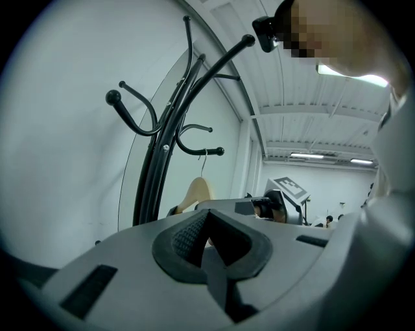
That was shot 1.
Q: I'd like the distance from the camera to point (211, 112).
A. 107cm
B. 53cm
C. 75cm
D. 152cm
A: A. 107cm
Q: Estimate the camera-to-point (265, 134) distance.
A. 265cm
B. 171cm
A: A. 265cm
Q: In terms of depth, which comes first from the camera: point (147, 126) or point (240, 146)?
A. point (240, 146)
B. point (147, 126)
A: B. point (147, 126)
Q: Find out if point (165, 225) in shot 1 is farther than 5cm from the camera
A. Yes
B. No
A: A. Yes
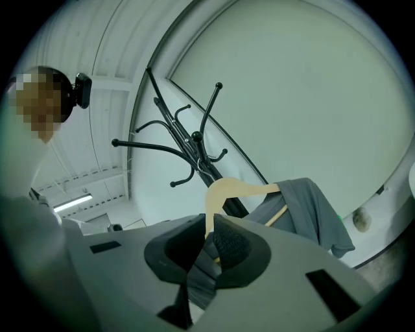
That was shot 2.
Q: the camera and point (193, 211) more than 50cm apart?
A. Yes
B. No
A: A. Yes
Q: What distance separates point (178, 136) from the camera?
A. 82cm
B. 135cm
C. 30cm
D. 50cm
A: C. 30cm
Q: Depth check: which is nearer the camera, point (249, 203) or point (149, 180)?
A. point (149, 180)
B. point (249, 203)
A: B. point (249, 203)
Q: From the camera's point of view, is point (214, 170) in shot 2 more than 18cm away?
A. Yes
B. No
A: A. Yes
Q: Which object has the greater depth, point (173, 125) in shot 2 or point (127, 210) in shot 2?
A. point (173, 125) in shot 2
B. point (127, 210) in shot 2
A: B. point (127, 210) in shot 2
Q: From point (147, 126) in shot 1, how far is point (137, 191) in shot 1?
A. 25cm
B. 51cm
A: B. 51cm
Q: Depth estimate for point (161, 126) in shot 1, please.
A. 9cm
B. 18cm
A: B. 18cm
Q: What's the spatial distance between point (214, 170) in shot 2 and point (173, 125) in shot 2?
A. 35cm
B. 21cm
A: B. 21cm
